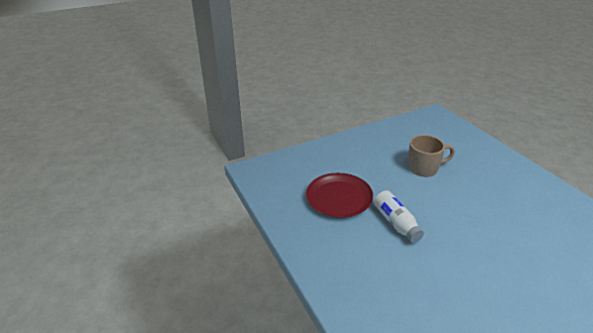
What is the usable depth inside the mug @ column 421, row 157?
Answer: 66mm.
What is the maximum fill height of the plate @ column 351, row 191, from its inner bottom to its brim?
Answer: 12mm.
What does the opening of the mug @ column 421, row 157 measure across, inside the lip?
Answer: 70mm.
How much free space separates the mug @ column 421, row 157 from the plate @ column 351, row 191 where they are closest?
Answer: 121mm.
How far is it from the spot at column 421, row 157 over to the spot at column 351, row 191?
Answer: 176mm.
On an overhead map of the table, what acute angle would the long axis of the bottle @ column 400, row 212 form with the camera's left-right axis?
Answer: 66 degrees.
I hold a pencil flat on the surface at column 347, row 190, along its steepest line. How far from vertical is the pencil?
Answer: 90 degrees.
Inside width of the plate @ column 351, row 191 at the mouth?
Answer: 138mm.
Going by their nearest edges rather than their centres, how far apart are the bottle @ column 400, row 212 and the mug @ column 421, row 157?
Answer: 119mm.
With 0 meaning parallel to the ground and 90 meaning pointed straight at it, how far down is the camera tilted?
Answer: 37 degrees.
